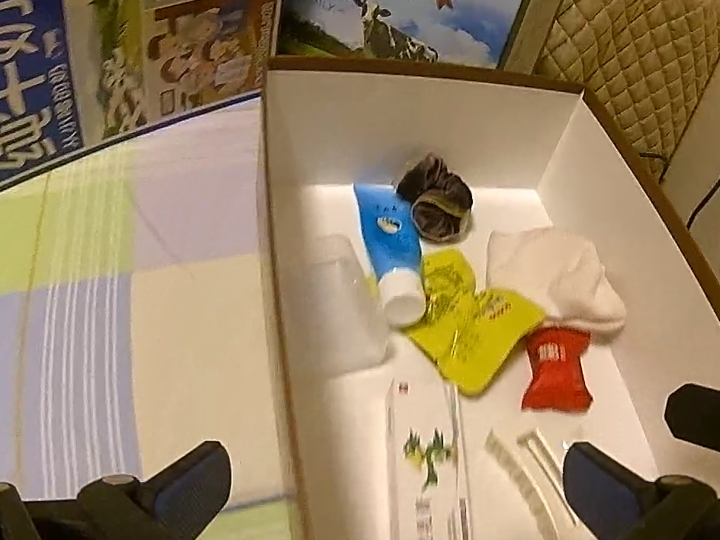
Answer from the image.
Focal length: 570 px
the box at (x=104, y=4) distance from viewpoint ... 32.2 centimetres
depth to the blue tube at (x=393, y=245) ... 39.1 centimetres
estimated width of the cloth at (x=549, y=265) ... 9.3 centimetres
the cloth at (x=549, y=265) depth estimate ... 39.0 centimetres
